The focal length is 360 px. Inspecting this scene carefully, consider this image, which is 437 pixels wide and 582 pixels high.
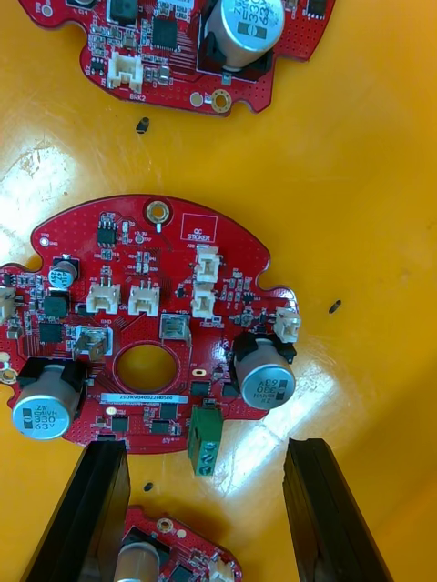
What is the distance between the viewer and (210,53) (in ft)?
0.28

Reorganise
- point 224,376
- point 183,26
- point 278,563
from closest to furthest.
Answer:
point 183,26 → point 224,376 → point 278,563

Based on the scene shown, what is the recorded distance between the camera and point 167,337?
4.28 inches

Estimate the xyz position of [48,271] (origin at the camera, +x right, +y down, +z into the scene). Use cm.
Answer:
(-4.4, -0.3, 9.8)

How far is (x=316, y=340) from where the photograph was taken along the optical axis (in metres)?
0.13

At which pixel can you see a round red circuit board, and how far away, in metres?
(172,304), 0.105 metres

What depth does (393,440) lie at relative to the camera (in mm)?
142

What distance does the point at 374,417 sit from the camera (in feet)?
0.45

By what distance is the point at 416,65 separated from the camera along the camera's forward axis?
0.11 meters

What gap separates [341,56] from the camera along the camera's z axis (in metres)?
0.11

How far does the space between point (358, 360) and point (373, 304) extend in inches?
0.86

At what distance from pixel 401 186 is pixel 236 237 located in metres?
0.06

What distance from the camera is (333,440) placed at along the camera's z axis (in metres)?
0.14

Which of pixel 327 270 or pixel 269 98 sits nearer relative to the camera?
pixel 269 98

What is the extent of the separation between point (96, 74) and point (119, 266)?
0.05 meters

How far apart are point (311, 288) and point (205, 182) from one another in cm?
5.0

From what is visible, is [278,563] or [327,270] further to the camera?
[278,563]

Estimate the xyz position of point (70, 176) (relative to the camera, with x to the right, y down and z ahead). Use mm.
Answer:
(-41, -31, 104)
